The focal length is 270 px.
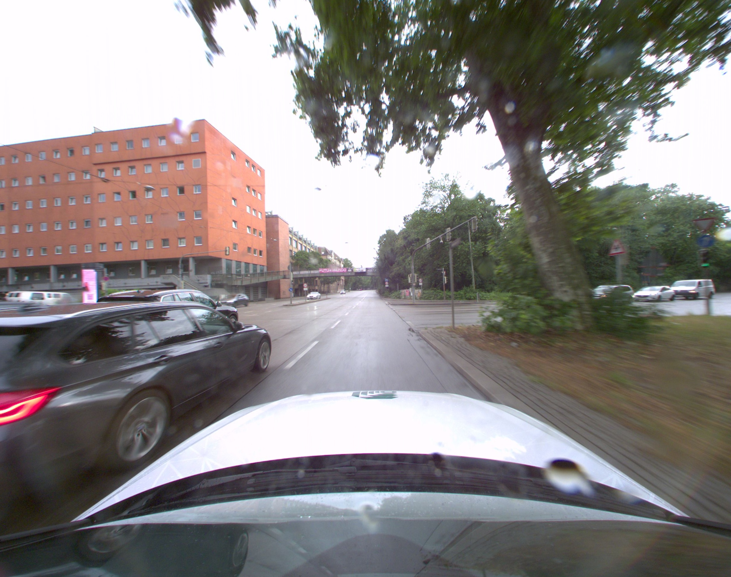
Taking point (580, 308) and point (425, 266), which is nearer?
point (580, 308)

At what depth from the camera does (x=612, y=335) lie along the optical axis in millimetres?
7112

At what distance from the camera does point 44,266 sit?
46.5 meters

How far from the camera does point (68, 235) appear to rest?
44.6m

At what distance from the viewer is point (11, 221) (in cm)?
4616

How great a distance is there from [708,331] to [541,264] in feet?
16.3

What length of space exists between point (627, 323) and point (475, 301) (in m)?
23.8

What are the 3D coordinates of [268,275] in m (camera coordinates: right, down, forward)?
(-23.64, -2.63, 63.45)

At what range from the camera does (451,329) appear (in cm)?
927

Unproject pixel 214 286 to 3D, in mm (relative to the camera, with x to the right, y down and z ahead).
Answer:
(-24312, -132, 42687)

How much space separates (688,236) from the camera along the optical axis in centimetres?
4661

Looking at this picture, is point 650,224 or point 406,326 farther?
point 650,224

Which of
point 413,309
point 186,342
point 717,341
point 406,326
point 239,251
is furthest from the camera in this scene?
point 239,251

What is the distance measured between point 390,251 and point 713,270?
55.5 m

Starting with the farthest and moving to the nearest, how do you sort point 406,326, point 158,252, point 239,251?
point 239,251 > point 158,252 > point 406,326

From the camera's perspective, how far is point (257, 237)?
54926 millimetres

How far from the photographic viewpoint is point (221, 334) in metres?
3.83

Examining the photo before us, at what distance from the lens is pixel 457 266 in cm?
4356

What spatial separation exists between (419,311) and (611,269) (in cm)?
4170

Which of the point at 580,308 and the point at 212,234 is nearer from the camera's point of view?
the point at 580,308

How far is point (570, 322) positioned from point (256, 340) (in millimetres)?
6826

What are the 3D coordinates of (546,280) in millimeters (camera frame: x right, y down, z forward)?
(5266, -200, 8198)

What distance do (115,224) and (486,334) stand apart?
5811 centimetres
